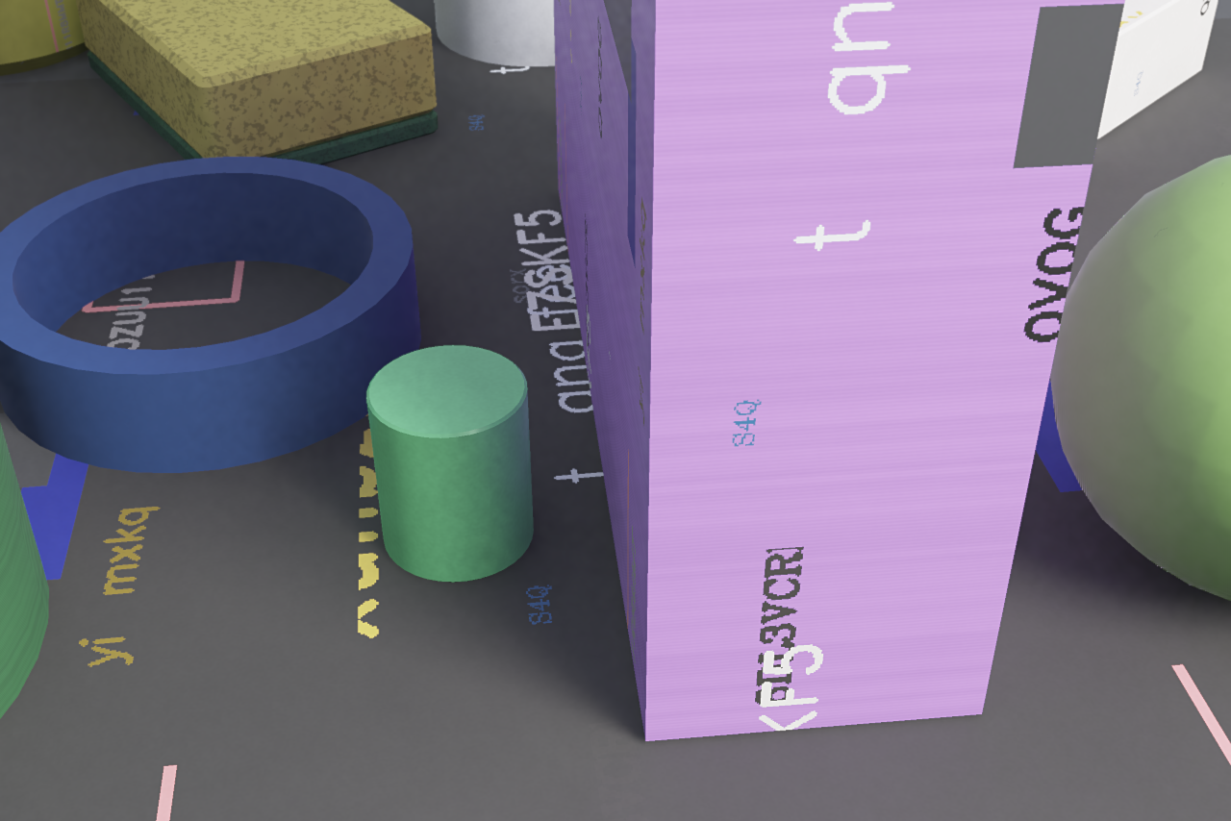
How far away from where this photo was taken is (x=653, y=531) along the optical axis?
21.9 centimetres

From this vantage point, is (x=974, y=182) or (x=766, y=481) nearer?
(x=974, y=182)

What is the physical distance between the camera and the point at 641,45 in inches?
7.46

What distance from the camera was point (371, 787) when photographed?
0.239 m

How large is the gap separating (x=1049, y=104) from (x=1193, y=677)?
119 mm

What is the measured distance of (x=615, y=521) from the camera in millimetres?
278

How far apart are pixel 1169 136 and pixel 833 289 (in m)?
0.270

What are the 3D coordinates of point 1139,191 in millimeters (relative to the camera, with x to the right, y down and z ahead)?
(139, -58, 401)

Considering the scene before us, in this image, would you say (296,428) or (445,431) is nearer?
(445,431)

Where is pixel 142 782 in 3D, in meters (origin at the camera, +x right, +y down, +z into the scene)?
(-0.075, 0.059, 0.240)

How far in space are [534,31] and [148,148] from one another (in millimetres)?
120

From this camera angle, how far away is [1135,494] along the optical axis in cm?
24.9

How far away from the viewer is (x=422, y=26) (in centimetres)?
41.2

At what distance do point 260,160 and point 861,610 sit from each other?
0.201m

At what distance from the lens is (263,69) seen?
1.280 ft

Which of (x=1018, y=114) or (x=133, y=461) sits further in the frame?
(x=133, y=461)

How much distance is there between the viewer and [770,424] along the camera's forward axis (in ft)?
0.689
